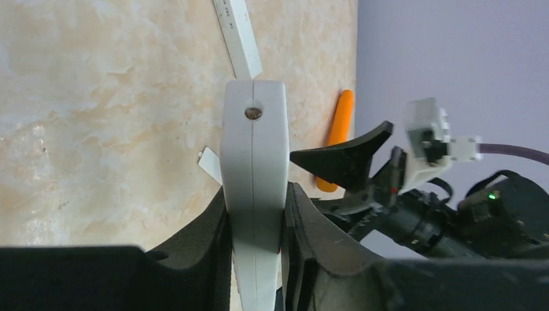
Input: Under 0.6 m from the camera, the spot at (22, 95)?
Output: yep
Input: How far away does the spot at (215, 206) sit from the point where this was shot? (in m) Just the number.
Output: 0.114
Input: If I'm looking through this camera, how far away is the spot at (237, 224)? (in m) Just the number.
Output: 0.115
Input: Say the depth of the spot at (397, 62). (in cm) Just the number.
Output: 83.8
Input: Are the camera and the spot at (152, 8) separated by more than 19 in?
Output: nope
